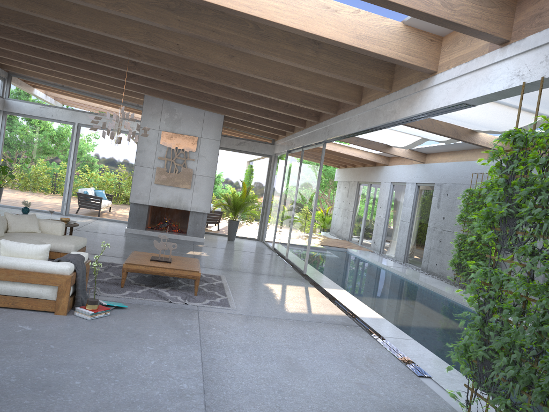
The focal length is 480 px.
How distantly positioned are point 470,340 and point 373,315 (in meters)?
3.42

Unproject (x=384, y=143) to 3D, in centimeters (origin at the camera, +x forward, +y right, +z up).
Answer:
(1361, 314, 179)

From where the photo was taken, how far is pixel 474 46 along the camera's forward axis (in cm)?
448

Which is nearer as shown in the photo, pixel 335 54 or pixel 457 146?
pixel 335 54

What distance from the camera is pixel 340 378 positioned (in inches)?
172

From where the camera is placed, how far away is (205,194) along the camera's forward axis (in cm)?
1234

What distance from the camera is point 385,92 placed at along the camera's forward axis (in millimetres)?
6377

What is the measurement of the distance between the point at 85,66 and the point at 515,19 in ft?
28.2

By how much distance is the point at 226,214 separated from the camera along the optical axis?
43.6 ft

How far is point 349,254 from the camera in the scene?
1539cm

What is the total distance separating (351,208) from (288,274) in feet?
34.7

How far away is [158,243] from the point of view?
6.99 meters

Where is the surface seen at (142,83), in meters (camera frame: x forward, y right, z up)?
(10.19, -2.83, 2.61)

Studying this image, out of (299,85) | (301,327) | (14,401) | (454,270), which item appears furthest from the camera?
(454,270)

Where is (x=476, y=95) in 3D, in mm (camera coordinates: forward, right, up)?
(4364, 1853, 1011)

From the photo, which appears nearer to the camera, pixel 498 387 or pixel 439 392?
pixel 498 387

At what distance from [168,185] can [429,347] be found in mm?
8051

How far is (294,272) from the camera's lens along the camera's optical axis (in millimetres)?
9833

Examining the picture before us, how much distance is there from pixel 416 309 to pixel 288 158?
6025mm

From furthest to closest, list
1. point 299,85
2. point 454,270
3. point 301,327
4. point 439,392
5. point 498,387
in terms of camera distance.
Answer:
point 454,270 → point 299,85 → point 301,327 → point 439,392 → point 498,387

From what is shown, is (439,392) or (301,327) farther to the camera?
(301,327)

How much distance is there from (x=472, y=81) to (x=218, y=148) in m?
8.54

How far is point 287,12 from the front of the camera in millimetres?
4780
